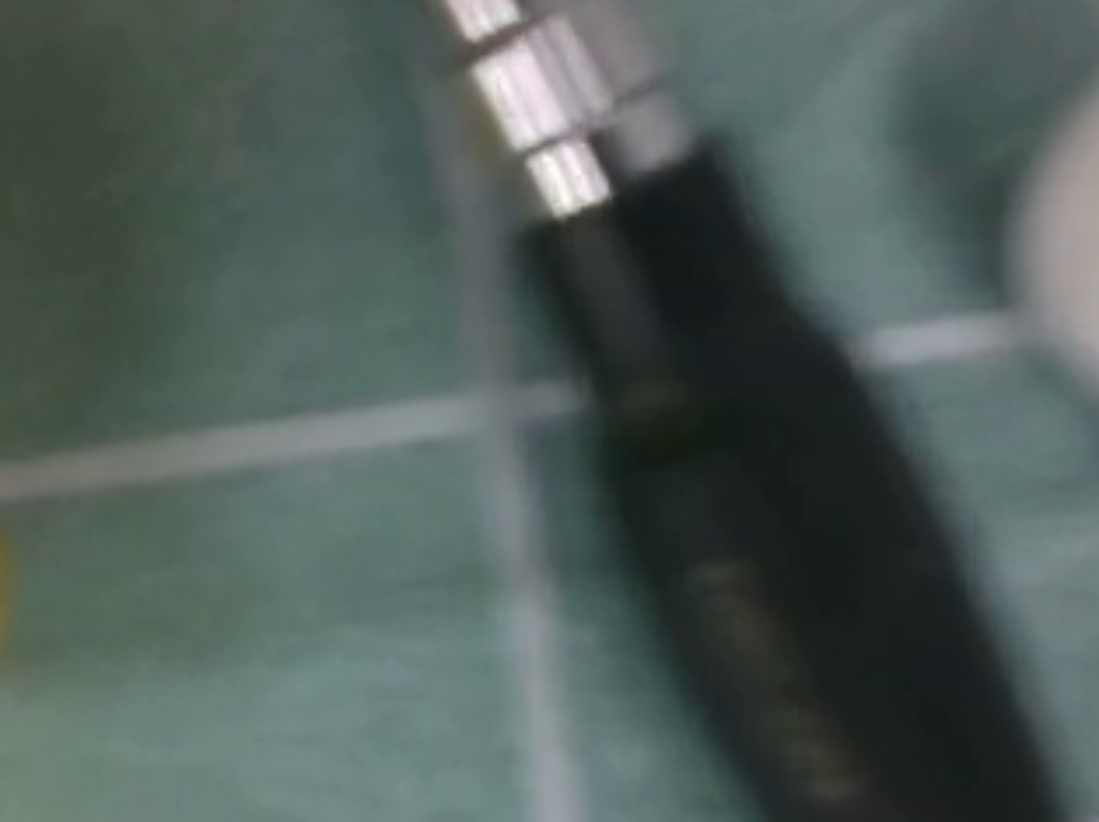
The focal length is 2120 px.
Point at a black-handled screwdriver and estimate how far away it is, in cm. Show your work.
Position in the image: (775, 512)
Opposite edges: (690, 690), (958, 562)
Apparent size = √((958 - 690)² + (690 - 562)²) = 297 px
Physical size ≈ 1.9 cm
Depth = focal length · physical size / apparent size = 2120 · 1.9 / 297 = 13.6 cm
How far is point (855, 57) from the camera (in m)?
0.144
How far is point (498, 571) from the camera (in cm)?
15.0
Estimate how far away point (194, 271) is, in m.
0.142
